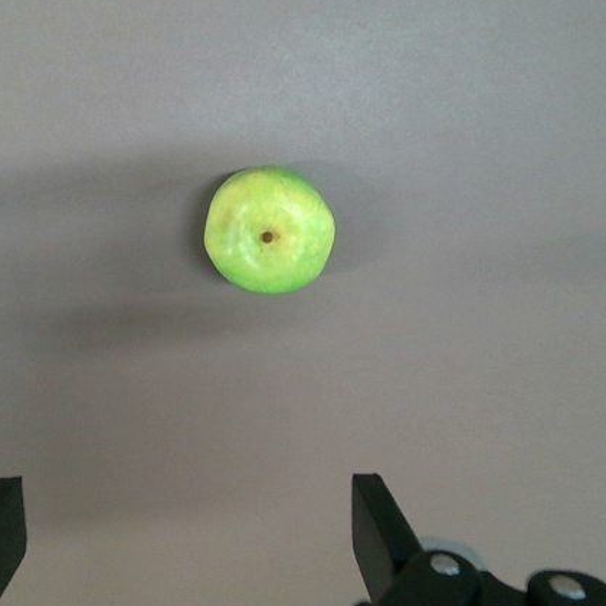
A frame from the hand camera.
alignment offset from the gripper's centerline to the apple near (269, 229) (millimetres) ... 39 right, 72 up
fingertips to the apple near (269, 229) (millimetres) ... 191
